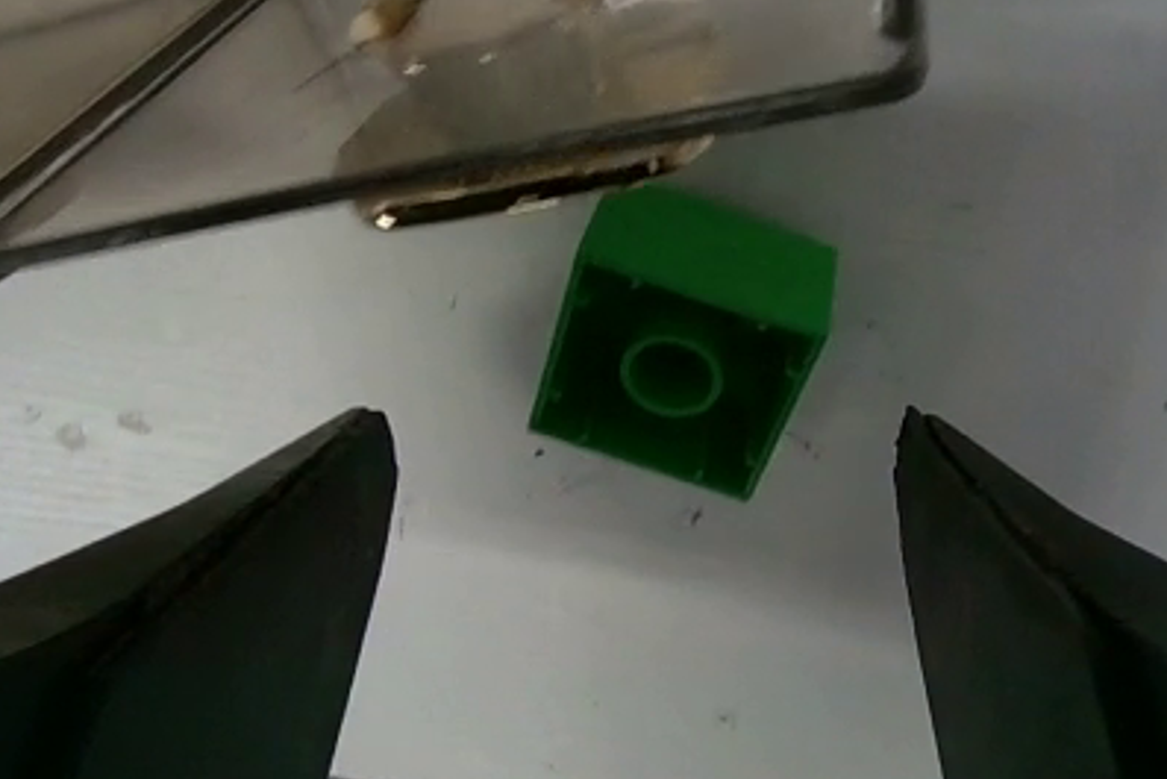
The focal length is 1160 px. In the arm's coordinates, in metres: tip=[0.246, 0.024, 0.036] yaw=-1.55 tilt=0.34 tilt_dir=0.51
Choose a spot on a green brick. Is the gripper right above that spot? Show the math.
Green brick: at (701, 307)
Spot straight below the gripper: (649, 416)
Offset right in the image ~ 0.006 m
Offset up in the image ~ 0.016 m
Image right, in the arm's axes = (cos(yaw), sin(yaw)) = (cos(-1.55), sin(-1.55)) = (0.021, -1.000)
Image up, in the arm's axes = (-sin(yaw), cos(yaw)) = (1.000, 0.021)
Move = offset right * image right + offset up * image up = 0.006 * (0.021, -1.000) + 0.016 * (1.000, 0.021) = (0.016, -0.006) m
Goal = tip + move = (0.246, 0.024) + (0.016, -0.006) = (0.262, 0.018) m
Length of the move = sqrt(0.016**2 + (-0.006)**2) = 0.017 m
Lined up (within 0.02 m)? 0.017 < 0.02, so yes
